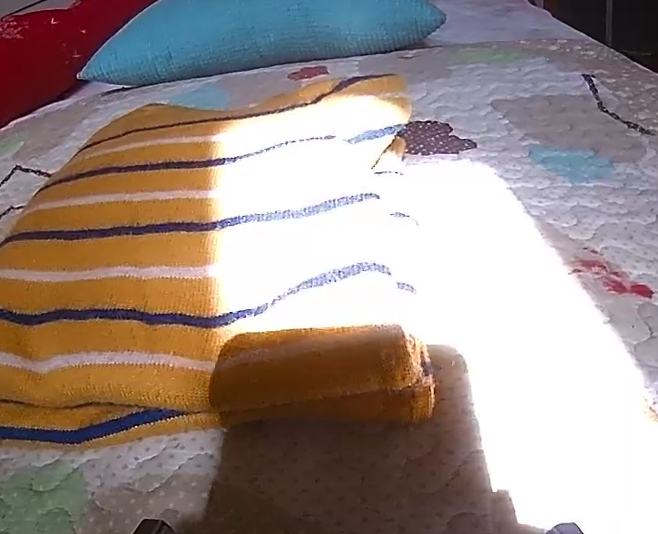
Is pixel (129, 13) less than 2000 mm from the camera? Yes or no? yes
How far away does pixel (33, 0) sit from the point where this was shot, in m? That's 2.014 m.
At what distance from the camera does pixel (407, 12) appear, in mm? Roughly 585 mm.
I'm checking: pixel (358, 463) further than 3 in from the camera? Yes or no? yes
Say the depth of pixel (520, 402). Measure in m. Maybe 0.179 m.
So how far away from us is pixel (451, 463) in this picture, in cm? 16.4 cm, roughly.
